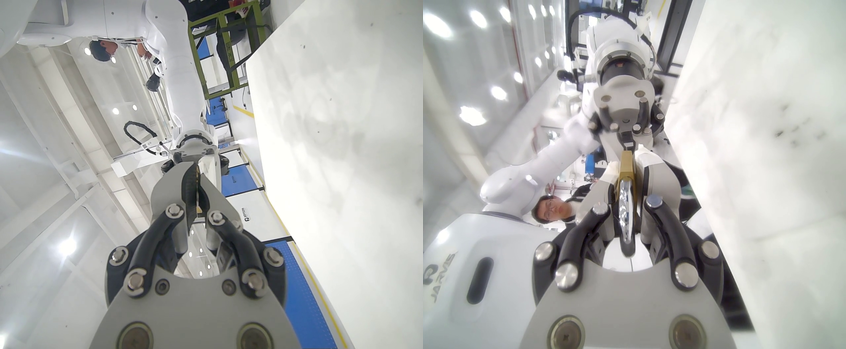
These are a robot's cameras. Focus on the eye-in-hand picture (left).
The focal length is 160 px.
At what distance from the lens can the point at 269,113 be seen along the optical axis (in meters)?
0.462

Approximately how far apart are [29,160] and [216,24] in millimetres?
3237

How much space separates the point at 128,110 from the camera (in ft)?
15.180

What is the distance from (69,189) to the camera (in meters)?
2.822

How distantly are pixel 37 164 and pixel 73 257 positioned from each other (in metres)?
1.666

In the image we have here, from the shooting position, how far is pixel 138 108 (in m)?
4.977

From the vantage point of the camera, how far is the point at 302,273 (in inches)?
76.36

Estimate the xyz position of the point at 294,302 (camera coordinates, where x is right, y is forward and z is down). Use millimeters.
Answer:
(1077, 1706, 1443)

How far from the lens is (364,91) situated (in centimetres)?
15.5

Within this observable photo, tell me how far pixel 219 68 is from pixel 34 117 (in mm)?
4238

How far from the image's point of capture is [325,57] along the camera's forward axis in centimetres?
19.7

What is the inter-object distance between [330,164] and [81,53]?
5.094 metres

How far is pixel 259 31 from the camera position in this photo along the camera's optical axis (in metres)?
1.327

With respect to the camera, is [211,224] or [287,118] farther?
[287,118]

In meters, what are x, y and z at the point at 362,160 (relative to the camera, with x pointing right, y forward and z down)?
(0.201, 0.183, -0.019)

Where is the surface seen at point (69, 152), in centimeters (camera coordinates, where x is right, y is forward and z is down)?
(-260.9, 304.4, -47.1)

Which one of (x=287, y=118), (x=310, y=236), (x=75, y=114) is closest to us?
(x=287, y=118)

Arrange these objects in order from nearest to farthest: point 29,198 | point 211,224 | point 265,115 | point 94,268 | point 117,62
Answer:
point 211,224
point 265,115
point 29,198
point 94,268
point 117,62

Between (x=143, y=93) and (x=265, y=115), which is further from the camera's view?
(x=143, y=93)

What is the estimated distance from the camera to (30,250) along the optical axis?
198.7 cm

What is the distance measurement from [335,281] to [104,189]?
4051mm

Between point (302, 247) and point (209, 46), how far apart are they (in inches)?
199.56
